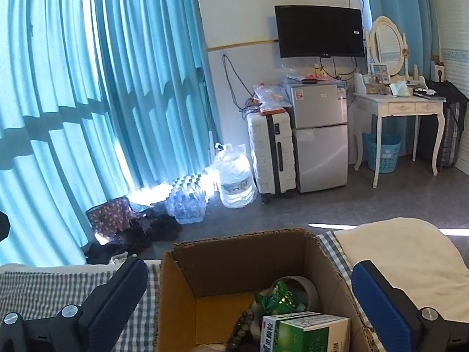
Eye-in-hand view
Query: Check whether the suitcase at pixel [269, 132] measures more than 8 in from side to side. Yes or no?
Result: yes
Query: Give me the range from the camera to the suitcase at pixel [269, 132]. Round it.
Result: approximately 1.60 m
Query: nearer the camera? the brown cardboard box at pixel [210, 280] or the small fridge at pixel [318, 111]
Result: the brown cardboard box
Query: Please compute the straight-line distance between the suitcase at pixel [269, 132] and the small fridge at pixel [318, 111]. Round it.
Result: approximately 0.37 m
